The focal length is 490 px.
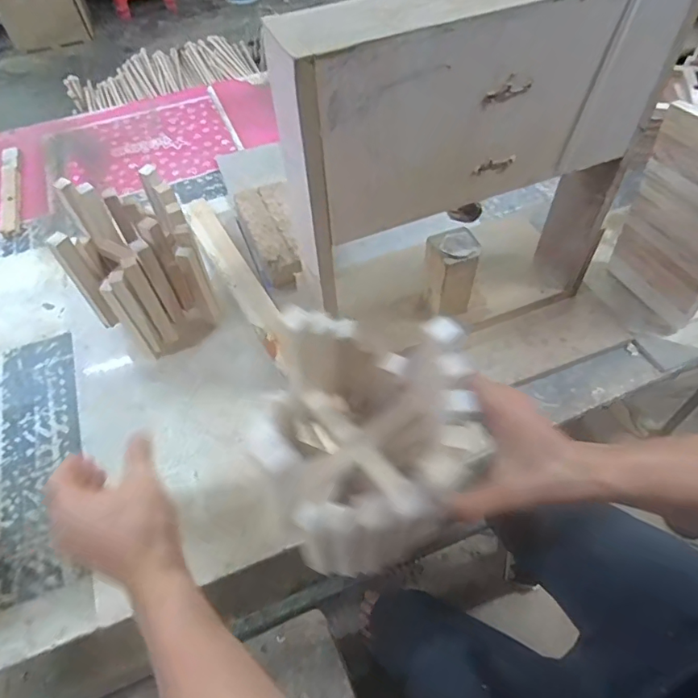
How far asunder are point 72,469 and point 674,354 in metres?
0.76

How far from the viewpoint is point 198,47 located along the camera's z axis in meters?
1.65

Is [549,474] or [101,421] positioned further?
[101,421]

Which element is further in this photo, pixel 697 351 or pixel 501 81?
pixel 697 351

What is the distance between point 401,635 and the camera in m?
0.60

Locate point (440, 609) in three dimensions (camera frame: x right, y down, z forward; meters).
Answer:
(0.120, 0.342, 0.636)

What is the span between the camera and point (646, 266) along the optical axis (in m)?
0.70

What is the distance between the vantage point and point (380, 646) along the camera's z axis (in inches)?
23.94

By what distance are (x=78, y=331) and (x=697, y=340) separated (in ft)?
3.00

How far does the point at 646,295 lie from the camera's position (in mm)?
716

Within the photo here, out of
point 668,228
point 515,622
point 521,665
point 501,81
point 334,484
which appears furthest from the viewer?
point 515,622

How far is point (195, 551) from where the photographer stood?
21.63 inches

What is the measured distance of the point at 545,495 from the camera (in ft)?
1.22

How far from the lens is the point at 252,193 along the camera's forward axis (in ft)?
2.85

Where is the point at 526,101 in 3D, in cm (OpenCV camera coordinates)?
(16.3, -22.7, 44.4)

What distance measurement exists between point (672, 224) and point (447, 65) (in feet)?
1.42

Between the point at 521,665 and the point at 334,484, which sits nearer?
the point at 334,484

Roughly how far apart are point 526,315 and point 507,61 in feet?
1.33

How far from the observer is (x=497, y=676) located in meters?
0.56

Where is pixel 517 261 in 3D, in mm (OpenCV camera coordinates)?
(270, -140, 780)

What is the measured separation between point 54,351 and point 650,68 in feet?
2.74

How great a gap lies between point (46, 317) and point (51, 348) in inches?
2.69

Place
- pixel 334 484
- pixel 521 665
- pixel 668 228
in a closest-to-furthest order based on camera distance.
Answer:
1. pixel 334 484
2. pixel 521 665
3. pixel 668 228
